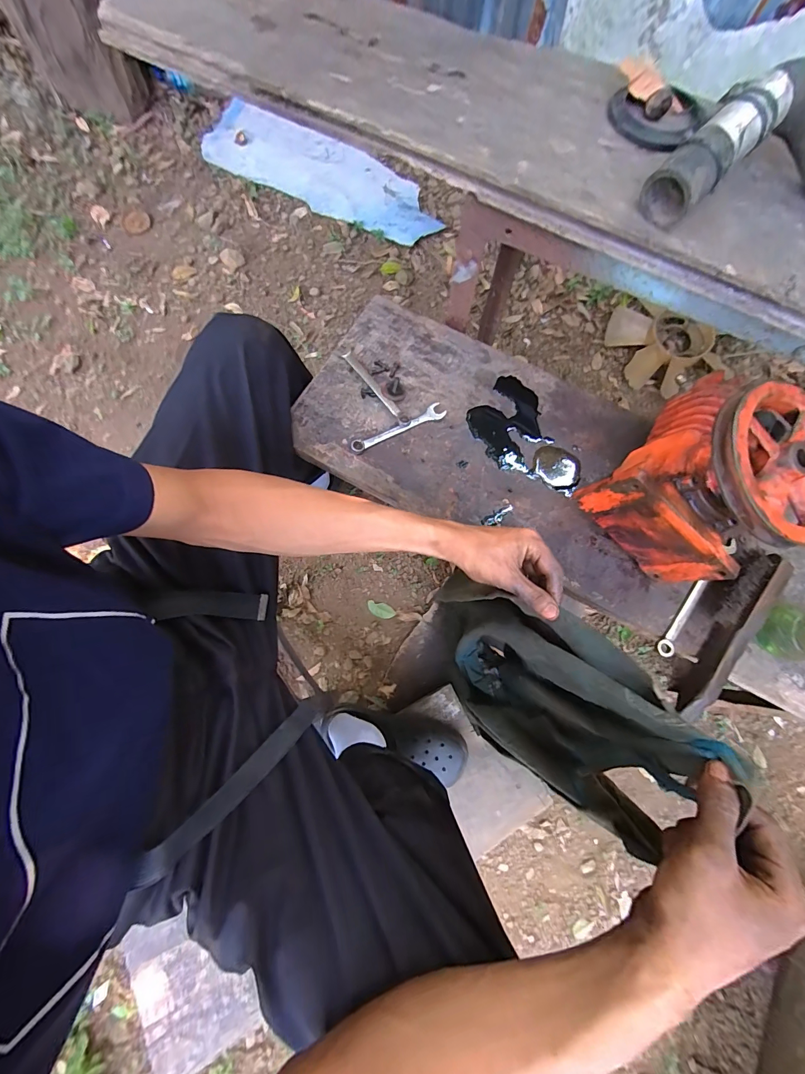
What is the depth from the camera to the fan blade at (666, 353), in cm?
111.3
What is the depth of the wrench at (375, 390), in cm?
54.5
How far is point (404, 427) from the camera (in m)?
0.523
